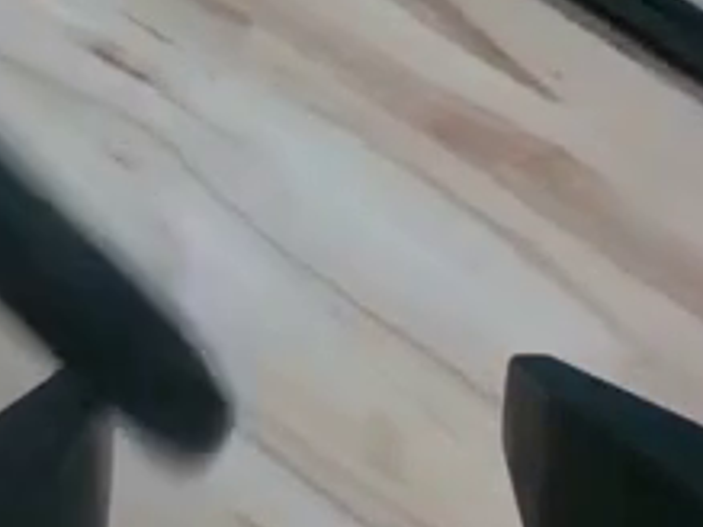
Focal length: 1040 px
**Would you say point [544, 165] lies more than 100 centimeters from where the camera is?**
No

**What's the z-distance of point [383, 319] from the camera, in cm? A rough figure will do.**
It's roughly 43 centimeters from the lens.

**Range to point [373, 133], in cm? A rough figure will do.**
About 45 centimeters.

